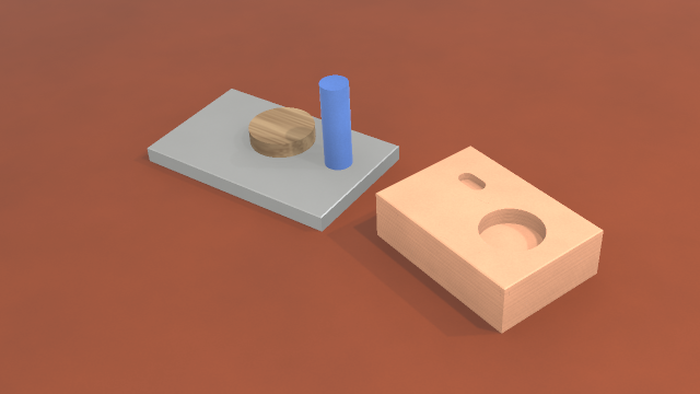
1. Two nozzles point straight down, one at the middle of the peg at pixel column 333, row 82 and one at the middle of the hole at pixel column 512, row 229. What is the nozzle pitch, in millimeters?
104 millimeters
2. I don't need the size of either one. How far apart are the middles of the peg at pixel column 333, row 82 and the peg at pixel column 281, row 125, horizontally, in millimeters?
35 millimeters
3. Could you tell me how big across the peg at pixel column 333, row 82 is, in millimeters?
14 millimeters
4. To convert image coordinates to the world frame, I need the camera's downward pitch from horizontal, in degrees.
38°
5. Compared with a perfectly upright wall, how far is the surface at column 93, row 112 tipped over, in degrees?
90°
